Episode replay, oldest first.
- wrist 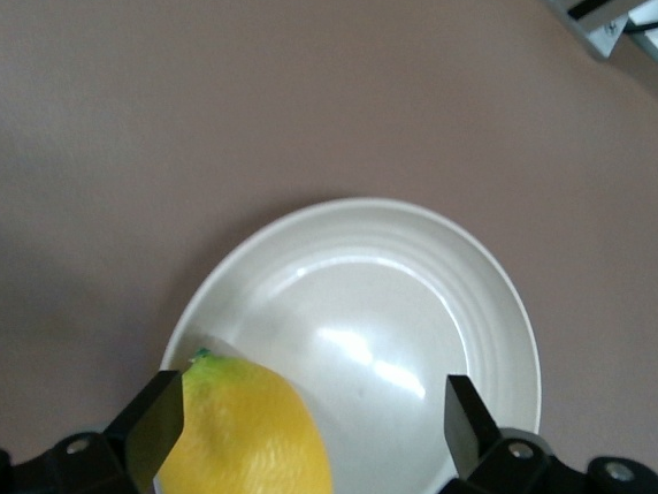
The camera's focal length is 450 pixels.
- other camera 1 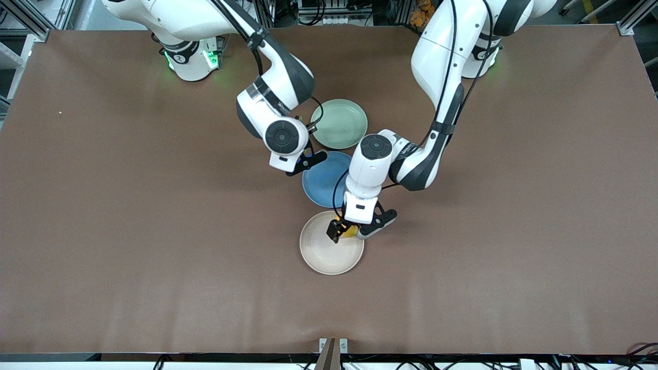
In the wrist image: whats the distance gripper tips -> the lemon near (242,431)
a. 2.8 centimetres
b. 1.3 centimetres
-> a
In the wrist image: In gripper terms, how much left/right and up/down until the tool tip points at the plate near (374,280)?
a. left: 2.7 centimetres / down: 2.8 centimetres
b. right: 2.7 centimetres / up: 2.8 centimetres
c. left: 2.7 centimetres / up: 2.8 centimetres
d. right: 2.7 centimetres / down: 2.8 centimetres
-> b
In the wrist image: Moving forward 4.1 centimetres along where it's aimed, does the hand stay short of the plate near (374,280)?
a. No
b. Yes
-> b
